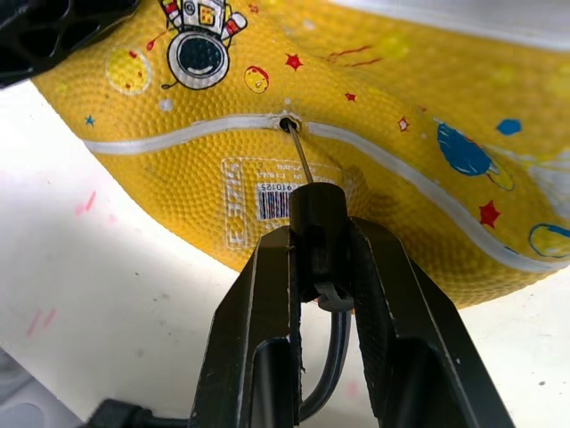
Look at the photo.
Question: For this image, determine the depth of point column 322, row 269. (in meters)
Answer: 0.088 meters, roughly.

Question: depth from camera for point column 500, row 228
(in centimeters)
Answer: Somewhere near 7.1 centimeters.

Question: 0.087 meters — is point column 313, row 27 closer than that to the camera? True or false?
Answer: true

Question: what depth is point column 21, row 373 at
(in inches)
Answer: 9.4 inches, roughly.

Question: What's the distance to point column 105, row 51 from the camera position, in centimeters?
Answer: About 9.5 centimeters.

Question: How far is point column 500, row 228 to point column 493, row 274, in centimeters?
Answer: Approximately 1.3 centimeters.

